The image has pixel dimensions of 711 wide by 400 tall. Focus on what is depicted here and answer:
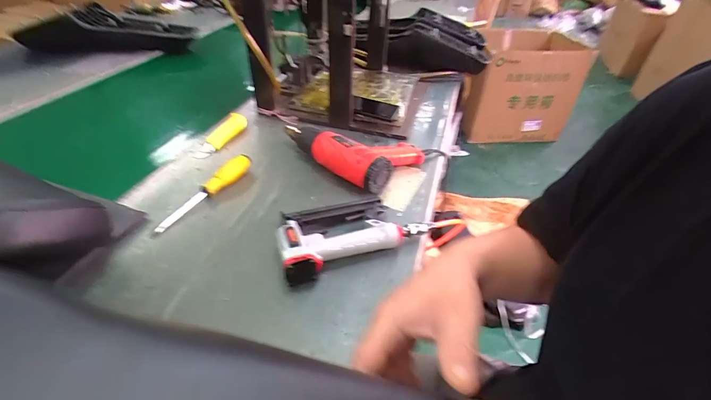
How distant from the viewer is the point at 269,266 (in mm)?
539

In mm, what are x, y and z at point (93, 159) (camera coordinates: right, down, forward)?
(-895, -137, 1204)

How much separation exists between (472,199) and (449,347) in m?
1.562

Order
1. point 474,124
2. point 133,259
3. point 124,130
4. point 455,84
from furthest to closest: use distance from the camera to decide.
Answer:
point 474,124, point 124,130, point 455,84, point 133,259

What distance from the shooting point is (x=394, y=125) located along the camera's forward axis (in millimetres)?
863

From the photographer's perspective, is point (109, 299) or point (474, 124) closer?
point (109, 299)

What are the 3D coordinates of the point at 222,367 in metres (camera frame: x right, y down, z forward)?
(-0.071, 0.089, 0.187)

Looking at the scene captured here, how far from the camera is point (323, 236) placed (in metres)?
0.542

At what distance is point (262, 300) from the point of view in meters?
0.485

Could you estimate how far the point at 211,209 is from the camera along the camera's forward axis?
0.624 meters

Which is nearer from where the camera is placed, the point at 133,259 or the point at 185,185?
the point at 133,259

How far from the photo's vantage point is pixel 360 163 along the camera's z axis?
2.100 feet

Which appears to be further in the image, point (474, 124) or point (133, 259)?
point (474, 124)

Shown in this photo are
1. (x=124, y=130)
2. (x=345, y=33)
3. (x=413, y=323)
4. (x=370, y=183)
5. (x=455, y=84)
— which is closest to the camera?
(x=413, y=323)

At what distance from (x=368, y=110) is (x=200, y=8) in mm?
1159

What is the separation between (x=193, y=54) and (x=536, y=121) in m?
1.908

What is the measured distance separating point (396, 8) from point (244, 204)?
70.74 inches

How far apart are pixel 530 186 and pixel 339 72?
1.581 metres

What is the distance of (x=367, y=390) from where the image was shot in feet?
0.662

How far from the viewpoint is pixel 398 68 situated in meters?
1.145

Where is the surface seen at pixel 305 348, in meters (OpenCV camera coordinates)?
(-0.061, 0.183, 0.434)

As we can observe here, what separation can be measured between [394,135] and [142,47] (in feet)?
3.237

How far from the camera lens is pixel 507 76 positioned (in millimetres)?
1890
